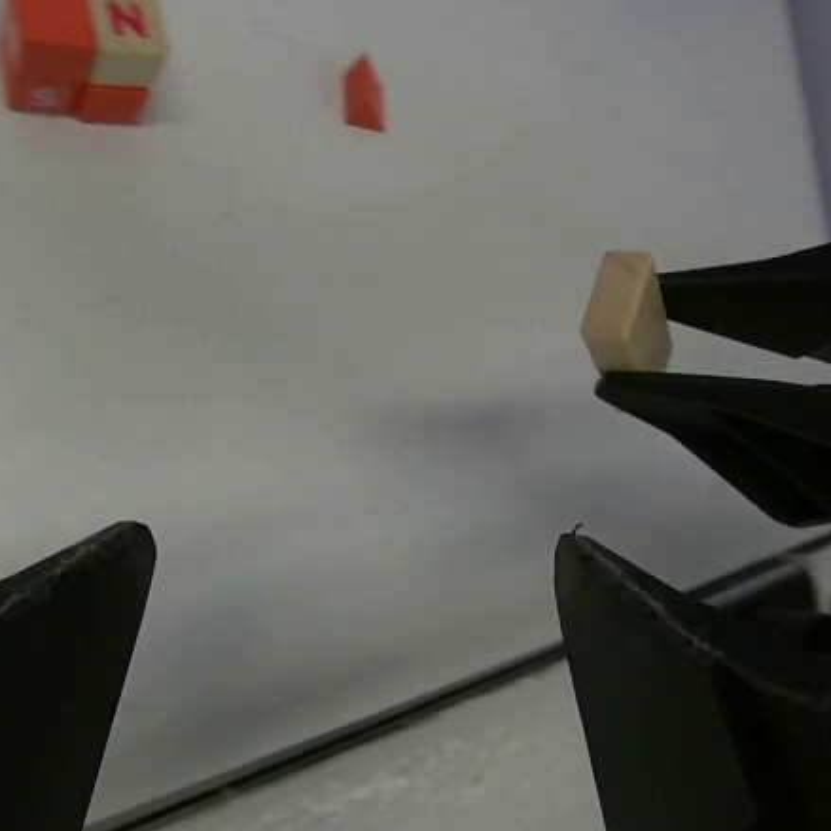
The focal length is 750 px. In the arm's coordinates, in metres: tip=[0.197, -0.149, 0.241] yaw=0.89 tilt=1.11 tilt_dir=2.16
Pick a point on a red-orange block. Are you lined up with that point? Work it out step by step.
Red-orange block: at (364, 89)
Going straight down, the gripper lands at: (116, 555)
Offset right in the image ≈ 0.117 m
Offset up in the image ≈ 0.267 m
Image right, in the arm's axes = (cos(yaw), sin(yaw)) = (cos(0.89), sin(0.89)) = (0.629, 0.777)
Image up, in the arm's axes = (-sin(yaw), cos(yaw)) = (-0.777, 0.629)
Move = offset right * image right + offset up * image up = 0.117 * (0.629, 0.777) + 0.267 * (-0.777, 0.629) = (-0.134, 0.259) m
New position = tip + move = (0.197, -0.149) + (-0.134, 0.259) = (0.063, 0.110) m
Length of the move = sqrt((-0.134)^2 + 0.259^2) = 0.292 m
Lined up (within 0.02 m)? 0.292 >= 0.02, so no
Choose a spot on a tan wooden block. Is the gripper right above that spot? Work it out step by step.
Tan wooden block: at (625, 326)
Going straight down, the gripper lands at: (116, 555)
Offset right in the image ≈ 0.096 m
Offset up in the image ≈ 0.066 m
Image right, in the arm's axes = (cos(yaw), sin(yaw)) = (cos(0.89), sin(0.89)) = (0.629, 0.777)
Image up, in the arm's axes = (-sin(yaw), cos(yaw)) = (-0.777, 0.629)
Move = offset right * image right + offset up * image up = 0.096 * (0.629, 0.777) + 0.066 * (-0.777, 0.629) = (0.009, 0.116) m
New position = tip + move = (0.197, -0.149) + (0.009, 0.116) = (0.206, -0.033) m
Length of the move = sqrt(0.009^2 + 0.116^2) = 0.116 m
Lined up (within 0.02 m)? 0.116 >= 0.02, so no
